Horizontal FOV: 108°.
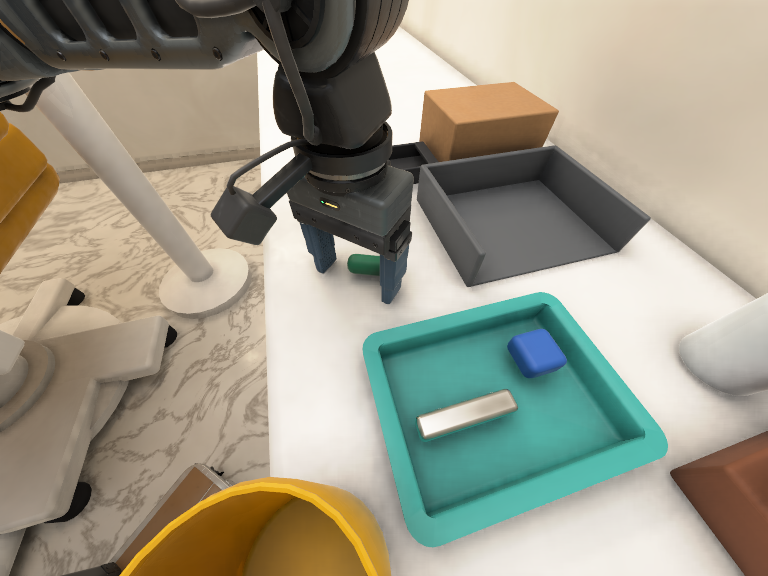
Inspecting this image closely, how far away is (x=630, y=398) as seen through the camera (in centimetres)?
21.5

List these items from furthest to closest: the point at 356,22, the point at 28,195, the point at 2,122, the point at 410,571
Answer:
1. the point at 28,195
2. the point at 2,122
3. the point at 410,571
4. the point at 356,22

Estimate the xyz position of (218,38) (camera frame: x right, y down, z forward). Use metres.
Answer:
(-0.085, -0.129, 0.143)

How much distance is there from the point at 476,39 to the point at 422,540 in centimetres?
91.3

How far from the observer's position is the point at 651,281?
0.323m

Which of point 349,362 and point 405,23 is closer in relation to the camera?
point 349,362

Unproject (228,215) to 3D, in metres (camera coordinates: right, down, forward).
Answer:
(-0.087, -0.041, 0.156)

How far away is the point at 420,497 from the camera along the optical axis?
0.584 ft

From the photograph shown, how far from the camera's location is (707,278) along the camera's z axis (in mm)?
327

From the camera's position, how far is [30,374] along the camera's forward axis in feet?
3.428

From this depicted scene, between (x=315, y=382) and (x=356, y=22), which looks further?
(x=315, y=382)

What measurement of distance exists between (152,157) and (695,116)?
2868 millimetres

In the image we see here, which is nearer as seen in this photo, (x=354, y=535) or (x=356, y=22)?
(x=354, y=535)

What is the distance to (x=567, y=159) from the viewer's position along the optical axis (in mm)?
384

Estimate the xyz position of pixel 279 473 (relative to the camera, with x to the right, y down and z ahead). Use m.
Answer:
(-0.079, 0.140, 0.210)

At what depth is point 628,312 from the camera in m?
0.297

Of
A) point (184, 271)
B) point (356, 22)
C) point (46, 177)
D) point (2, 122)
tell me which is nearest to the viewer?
point (356, 22)

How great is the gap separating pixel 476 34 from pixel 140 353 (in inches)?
61.41

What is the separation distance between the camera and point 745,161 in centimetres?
29.6

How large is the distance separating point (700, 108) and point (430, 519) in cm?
50.7

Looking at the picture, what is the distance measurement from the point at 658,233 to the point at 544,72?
353mm

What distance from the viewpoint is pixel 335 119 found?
0.152 m

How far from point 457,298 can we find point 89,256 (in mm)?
2237
